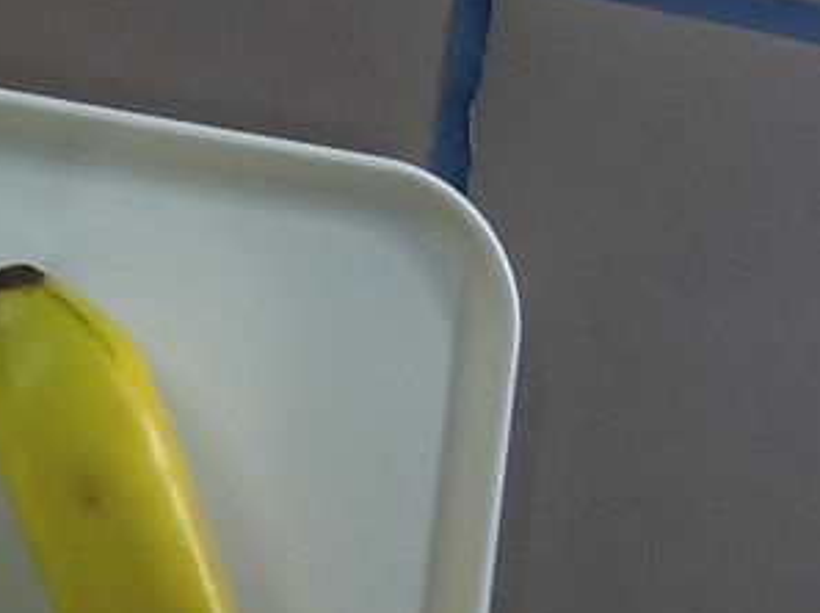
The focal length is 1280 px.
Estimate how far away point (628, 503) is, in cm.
28.8
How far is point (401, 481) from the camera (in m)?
0.274
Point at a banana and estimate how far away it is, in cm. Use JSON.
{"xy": [98, 481], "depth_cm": 23.0}
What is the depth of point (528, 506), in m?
0.283
